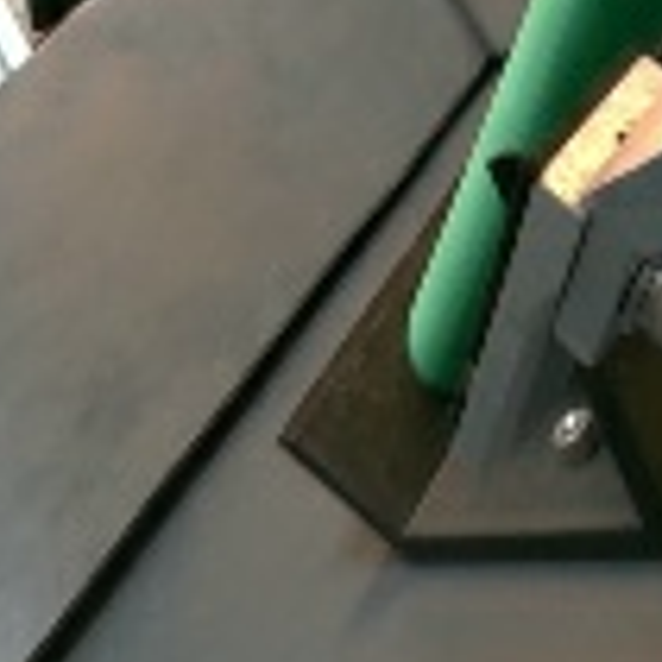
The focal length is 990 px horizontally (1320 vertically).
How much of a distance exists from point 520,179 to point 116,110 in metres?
0.357

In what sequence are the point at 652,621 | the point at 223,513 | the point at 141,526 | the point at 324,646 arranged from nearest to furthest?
the point at 652,621 → the point at 324,646 → the point at 223,513 → the point at 141,526

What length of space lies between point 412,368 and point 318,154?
22.6 cm

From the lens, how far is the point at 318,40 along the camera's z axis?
1.829 ft

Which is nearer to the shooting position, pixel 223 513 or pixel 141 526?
pixel 223 513

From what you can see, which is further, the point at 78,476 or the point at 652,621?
the point at 78,476

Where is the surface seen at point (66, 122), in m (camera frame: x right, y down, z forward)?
(-0.138, -0.081, 0.503)

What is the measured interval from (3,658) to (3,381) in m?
0.102

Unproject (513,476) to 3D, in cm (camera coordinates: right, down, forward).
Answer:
(4.5, 2.8, 25.6)

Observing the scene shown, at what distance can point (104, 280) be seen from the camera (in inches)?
17.62

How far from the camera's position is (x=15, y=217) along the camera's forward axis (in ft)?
1.522

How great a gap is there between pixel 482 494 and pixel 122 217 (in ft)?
0.862

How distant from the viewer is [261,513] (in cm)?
34.5

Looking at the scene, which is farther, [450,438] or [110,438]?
[110,438]

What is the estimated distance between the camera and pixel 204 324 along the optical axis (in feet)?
1.441

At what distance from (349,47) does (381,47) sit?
0.018 metres

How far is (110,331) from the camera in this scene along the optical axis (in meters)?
0.432

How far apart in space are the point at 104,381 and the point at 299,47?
8.11 inches

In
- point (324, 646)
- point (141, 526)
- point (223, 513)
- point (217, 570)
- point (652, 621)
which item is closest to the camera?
point (652, 621)

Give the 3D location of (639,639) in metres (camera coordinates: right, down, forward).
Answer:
(0.061, 0.046, 0.205)

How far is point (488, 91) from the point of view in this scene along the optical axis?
54.1 cm

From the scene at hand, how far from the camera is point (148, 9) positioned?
1.834 feet

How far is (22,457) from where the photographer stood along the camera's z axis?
0.392m
